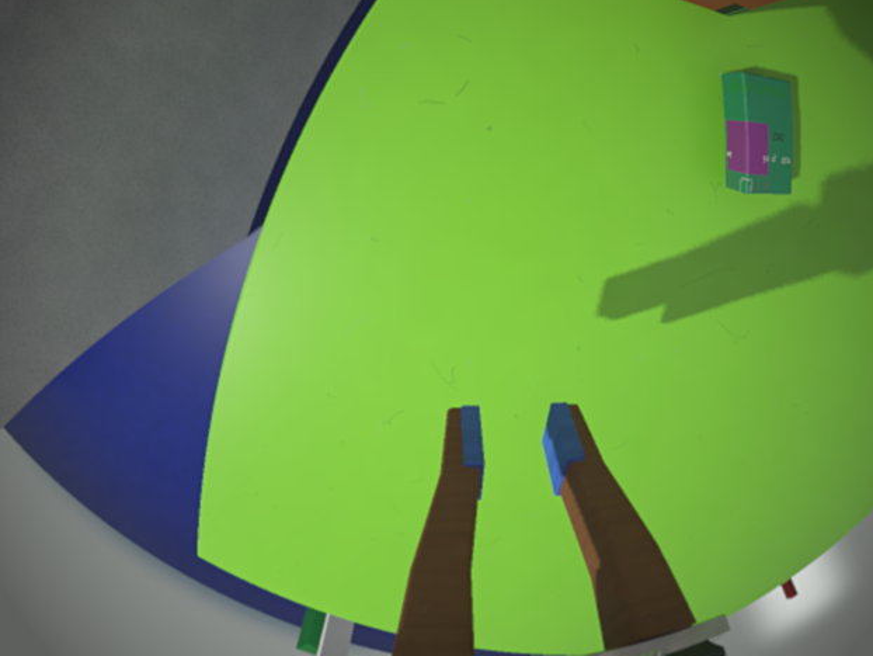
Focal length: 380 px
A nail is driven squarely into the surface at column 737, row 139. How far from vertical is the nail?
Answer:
90°.
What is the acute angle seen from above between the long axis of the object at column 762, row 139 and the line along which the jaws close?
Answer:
81°.
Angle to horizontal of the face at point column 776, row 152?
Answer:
0°.
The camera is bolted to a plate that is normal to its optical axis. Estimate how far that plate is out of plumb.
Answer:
60°.
